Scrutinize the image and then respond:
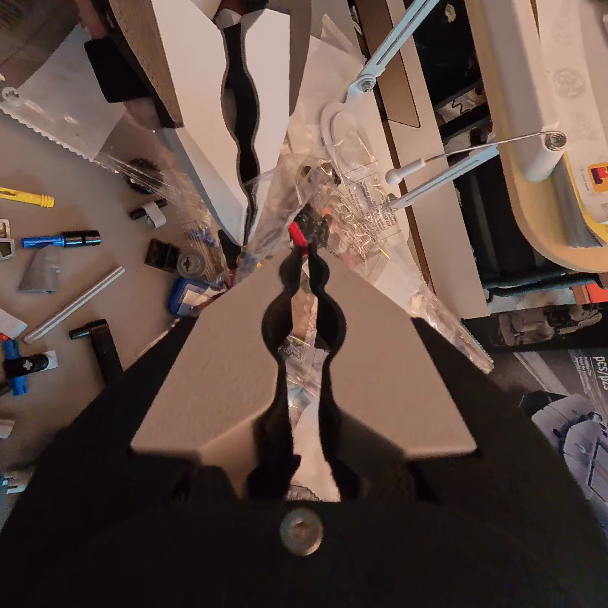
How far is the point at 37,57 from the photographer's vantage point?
0.180 meters

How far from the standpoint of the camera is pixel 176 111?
0.426 ft

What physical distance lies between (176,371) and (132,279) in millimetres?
143

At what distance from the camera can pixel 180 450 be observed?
0.065 meters

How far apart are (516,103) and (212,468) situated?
9.90 inches

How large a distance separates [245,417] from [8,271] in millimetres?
160

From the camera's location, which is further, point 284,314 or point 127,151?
point 127,151

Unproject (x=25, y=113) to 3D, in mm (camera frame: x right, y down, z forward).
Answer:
(-132, -90, 164)

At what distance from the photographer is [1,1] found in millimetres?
172

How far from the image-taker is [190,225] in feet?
0.732

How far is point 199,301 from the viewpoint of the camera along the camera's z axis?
21.4cm

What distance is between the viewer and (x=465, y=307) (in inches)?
19.75

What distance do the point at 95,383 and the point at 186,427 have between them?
0.141 m

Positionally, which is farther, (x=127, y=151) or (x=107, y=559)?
(x=127, y=151)

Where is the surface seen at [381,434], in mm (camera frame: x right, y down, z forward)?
(14, 24, 67)

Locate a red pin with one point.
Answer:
(297, 237)

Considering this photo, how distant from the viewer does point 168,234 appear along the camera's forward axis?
21.8cm
